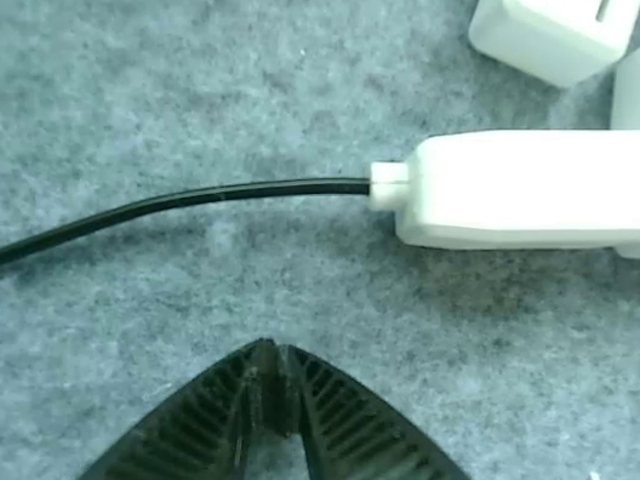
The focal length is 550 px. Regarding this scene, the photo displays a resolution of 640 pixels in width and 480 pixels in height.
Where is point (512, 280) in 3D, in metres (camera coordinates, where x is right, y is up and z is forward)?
(0.045, -0.010, 0.128)

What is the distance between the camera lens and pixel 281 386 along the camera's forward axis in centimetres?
11.2

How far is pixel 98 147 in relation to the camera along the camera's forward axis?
11.9 centimetres

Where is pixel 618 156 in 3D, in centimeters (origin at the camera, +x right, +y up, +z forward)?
(5.7, 1.6, 10.5)

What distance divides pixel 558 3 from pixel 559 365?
80mm

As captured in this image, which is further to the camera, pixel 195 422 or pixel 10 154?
pixel 10 154

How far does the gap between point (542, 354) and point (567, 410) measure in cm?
1.4

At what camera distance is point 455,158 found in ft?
0.336

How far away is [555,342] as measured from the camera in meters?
0.128

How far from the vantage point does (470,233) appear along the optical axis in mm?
103

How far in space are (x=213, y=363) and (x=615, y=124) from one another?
10.9 cm

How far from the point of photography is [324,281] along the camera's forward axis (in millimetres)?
123

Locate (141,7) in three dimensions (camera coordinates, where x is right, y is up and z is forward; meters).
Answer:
(-0.040, 0.051, 0.122)

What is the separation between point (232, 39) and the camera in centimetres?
12.4

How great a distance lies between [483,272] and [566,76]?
48mm

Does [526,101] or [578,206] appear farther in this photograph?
[526,101]

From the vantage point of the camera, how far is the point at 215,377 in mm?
105

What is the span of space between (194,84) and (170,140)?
0.045ft

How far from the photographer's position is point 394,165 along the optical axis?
0.361 ft
